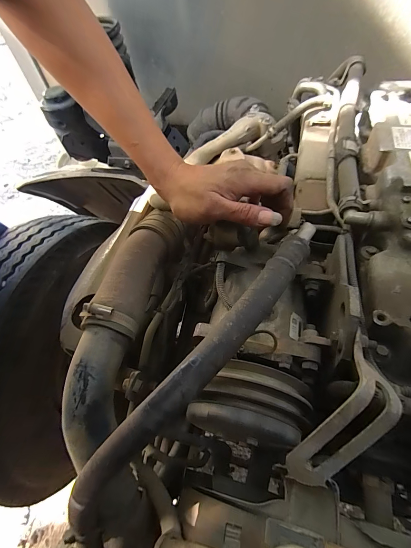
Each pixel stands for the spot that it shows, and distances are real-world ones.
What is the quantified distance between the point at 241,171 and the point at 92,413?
28.2 cm

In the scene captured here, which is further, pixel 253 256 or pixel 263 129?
pixel 263 129

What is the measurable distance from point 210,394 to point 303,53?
2.625 feet

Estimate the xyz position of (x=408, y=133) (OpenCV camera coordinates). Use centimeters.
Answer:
(27.2, -18.8, 38.3)

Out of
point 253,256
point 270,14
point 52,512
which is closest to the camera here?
point 253,256

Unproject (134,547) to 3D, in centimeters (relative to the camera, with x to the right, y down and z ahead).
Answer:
(-8.1, 31.2, 32.6)

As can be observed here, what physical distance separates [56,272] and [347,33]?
81.4 cm

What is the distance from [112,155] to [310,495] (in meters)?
0.700

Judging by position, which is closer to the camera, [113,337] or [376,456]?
[113,337]

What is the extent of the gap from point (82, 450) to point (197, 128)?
2.400 feet

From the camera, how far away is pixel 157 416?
0.676 ft

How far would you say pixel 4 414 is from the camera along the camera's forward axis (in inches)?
19.97

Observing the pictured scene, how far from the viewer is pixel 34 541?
0.848 m

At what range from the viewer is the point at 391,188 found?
0.329 meters

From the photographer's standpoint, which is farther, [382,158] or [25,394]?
[25,394]

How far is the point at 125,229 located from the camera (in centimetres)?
48.5

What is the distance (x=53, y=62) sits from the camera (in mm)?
290

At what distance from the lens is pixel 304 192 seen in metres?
0.406

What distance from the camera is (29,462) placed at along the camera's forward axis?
563 mm

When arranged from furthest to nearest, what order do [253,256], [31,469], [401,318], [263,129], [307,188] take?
[31,469]
[263,129]
[307,188]
[253,256]
[401,318]

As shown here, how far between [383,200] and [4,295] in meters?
0.609

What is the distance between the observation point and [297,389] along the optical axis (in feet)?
0.847

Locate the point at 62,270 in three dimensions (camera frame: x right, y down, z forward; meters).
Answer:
(-0.303, -0.008, 0.607)
